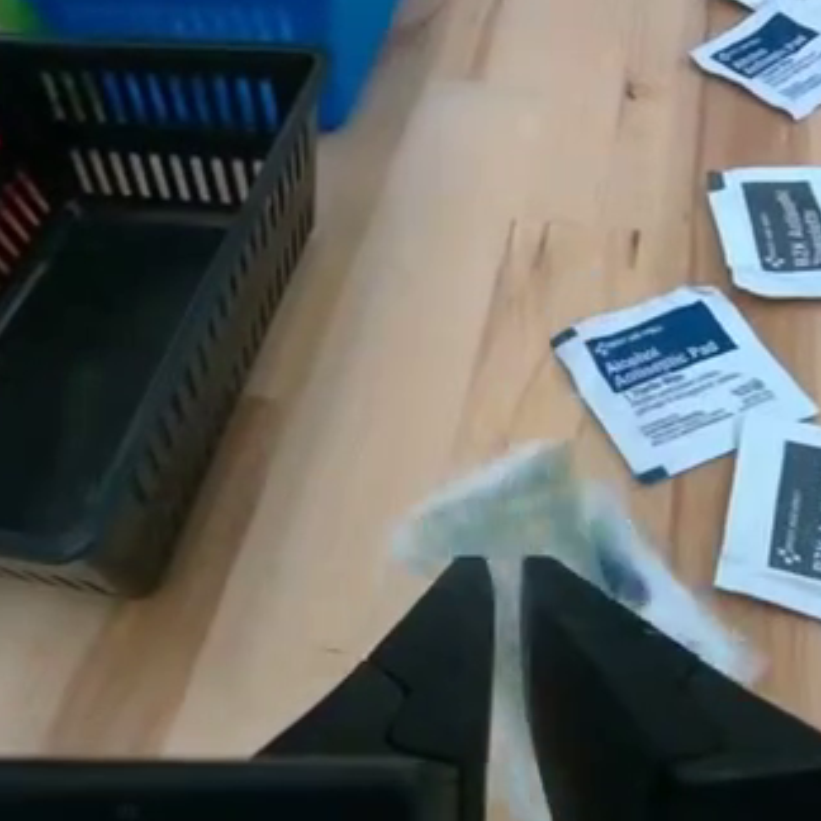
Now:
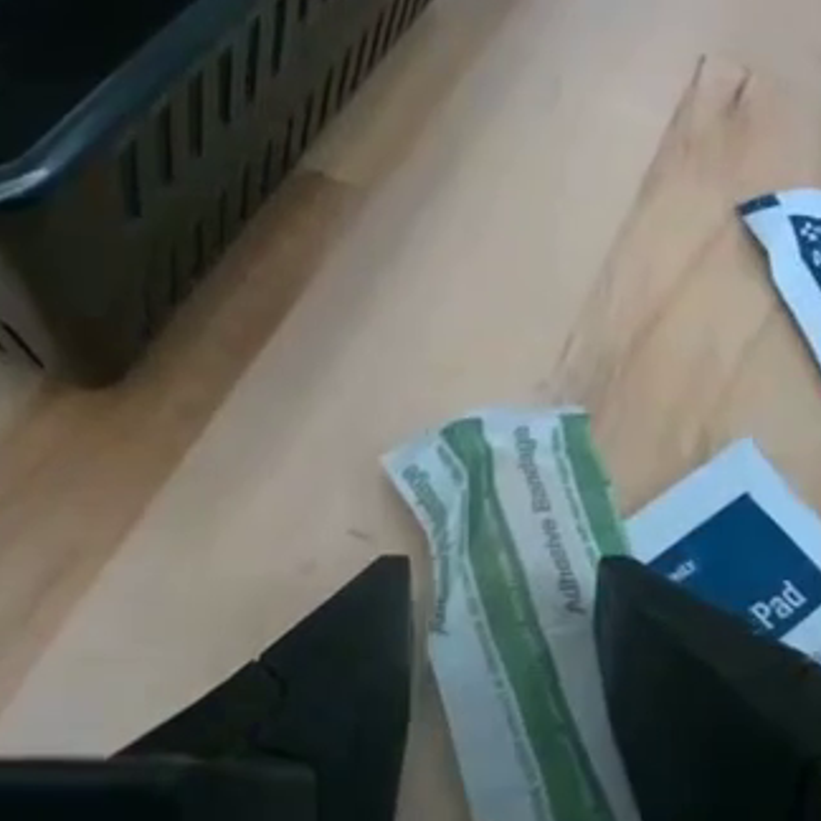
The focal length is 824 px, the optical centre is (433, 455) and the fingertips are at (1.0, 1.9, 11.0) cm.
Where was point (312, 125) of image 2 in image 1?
[247, 366]
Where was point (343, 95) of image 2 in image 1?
[262, 335]
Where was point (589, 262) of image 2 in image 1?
[452, 414]
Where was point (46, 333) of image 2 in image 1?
[110, 582]
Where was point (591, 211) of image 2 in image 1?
[448, 373]
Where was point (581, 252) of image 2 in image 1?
[445, 408]
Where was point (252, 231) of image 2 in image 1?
[218, 460]
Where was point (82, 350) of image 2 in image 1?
[131, 576]
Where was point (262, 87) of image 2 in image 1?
[211, 365]
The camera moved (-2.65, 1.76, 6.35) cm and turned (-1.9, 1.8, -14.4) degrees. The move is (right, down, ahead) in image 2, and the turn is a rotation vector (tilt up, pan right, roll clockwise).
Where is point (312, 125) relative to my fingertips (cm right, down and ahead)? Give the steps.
Same point in image 1: (247, 366)
Lens distortion: small
With the camera's turn undone = (247, 366) rotated by (1.9, -1.8, 14.4) degrees = (251, 290)
Shift in y = 290 − 125 = 165 px
Pixels from centre = 290 − 455 = -165 px
Depth = (focal length × move down − pixels from centre × move ahead) / shift = (824 × 1.76 − (-165) × 6.35) / 165 = (1450.24 − (-1047.75)) / 165 = 2497.99 / 165 = 15.1 cm
Right of the camera = (x − centre x) × depth / focal length = (312 − 433) × 15.1 / 824 = -2.2 cm
Down from the camera = (y − centre y) × depth / focal length = (125 − 455) × 15.1 / 824 = -6.0 cm
From the fingertips = (right, down, depth) − fingertips = (-2.2, -6.0, 15.1) − (1.0, 1.9, 11.0) = (-3.2, -7.9, 4.1) cm
Would closing now pinch that exact spot? no
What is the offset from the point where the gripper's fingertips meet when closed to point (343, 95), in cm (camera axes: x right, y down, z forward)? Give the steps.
Same point in image 1: (262, 335)
Lens distortion: small
With the camera's turn undone = (262, 335) rotated by (1.9, -1.8, 14.4) degrees = (273, 264)
Shift in y = 264 − 95 = 169 px
Pixels from centre = 264 − 455 = -191 px
Depth = (focal length × move down − pixels from centre × move ahead) / shift = (824 × 1.76 − (-191) × 6.35) / 169 = (1450.24 − (-1212.85)) / 169 = 2663.09 / 169 = 15.8 cm
Right of the camera = (x − centre x) × depth / focal length = (343 − 433) × 15.8 / 824 = -1.7 cm
Down from the camera = (y − centre y) × depth / focal length = (95 − 455) × 15.8 / 824 = -6.9 cm
From the fingertips = (right, down, depth) − fingertips = (-1.7, -6.9, 15.8) − (1.0, 1.9, 11.0) = (-2.7, -8.8, 4.8) cm
Would closing now pinch that exact spot? no
